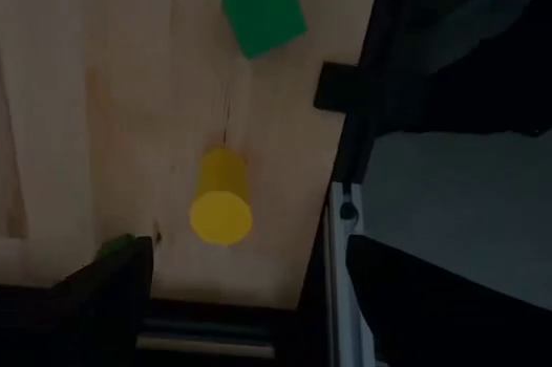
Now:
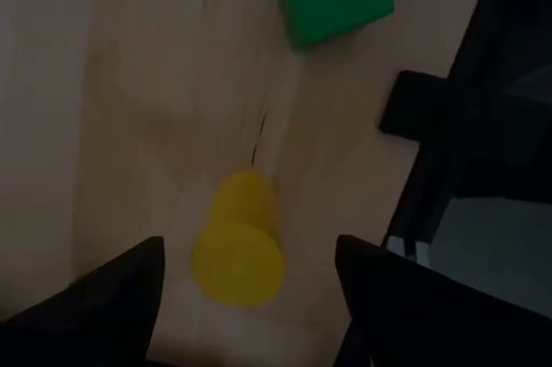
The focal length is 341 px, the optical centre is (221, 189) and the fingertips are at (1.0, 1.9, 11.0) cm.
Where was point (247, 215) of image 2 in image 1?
[223, 186]
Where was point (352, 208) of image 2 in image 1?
[302, 165]
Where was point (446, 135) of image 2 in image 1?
[361, 107]
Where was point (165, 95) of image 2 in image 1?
[150, 100]
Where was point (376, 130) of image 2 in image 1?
[312, 107]
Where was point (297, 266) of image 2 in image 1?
[266, 213]
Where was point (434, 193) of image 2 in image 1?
[361, 145]
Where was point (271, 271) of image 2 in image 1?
[243, 219]
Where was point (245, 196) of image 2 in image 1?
[221, 171]
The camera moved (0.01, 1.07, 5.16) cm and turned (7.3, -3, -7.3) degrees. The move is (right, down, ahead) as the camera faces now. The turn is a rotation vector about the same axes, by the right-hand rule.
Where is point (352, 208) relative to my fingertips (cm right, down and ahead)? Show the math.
Match in image 1: (302, 165)
Lens distortion: small
Without the rotation = (302, 165) rotated by (-7.3, 3, 7.3) degrees = (321, 220)
Parallax in x = 321 - 352 = -31 px
Pixels from centre = 321 - 221 = 100 px
Depth = (focal length * move right - pixels from centre * move ahead) / parallax = (341 * 0.01 - 100 * 5.16) / (-31) = (3.41 - 516) / (-31) = -512.59 / (-31) = 16.5 cm
Right of the camera = (x - centre x) * depth / focal length = (352 - 221) * 16.5 / 341 = 6.3 cm
Down from the camera = (y - centre y) * depth / focal length = (208 - 189) * 16.5 / 341 = 0.9 cm
Offset = (right, down, depth) - fingertips = (6.3, 0.9, 16.5) - (1.0, 1.9, 11.0) = (5.3, -1.0, 5.5) cm
Between the fingers? no
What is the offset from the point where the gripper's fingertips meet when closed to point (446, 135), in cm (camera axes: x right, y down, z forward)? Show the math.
Match in image 1: (361, 107)
Lens distortion: small
Without the rotation = (361, 107) rotated by (-7.3, 3, 7.3) degrees = (386, 170)
Parallax in x = 386 - 446 = -60 px
Pixels from centre = 386 - 221 = 165 px
Depth = (focal length * move right - pixels from centre * move ahead) / parallax = (341 * 0.01 - 165 * 5.16) / (-60) = (3.41 - 851.4) / (-60) = -847.99 / (-60) = 14.1 cm
Right of the camera = (x - centre x) * depth / focal length = (446 - 221) * 14.1 / 341 = 9.3 cm
Down from the camera = (y - centre y) * depth / focal length = (135 - 189) * 14.1 / 341 = -2.2 cm
Offset = (right, down, depth) - fingertips = (9.3, -2.2, 14.1) - (1.0, 1.9, 11.0) = (8.3, -4.1, 3.1) cm
Between the fingers? no
